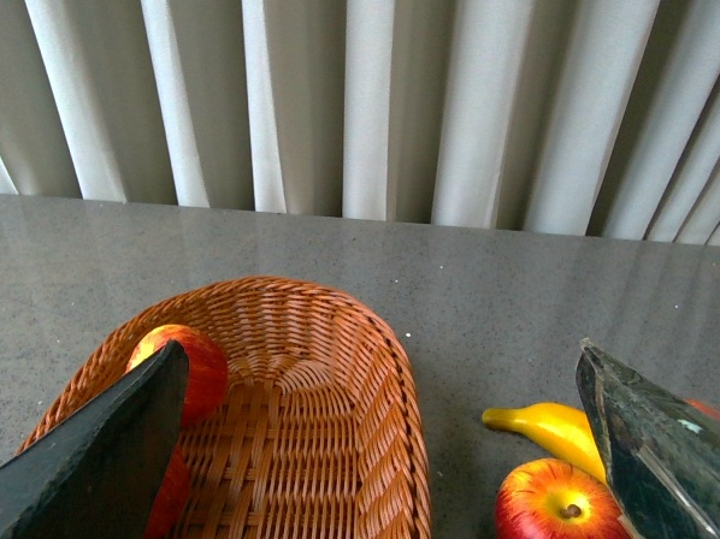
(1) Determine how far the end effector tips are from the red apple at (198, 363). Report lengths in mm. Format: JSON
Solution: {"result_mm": 252}
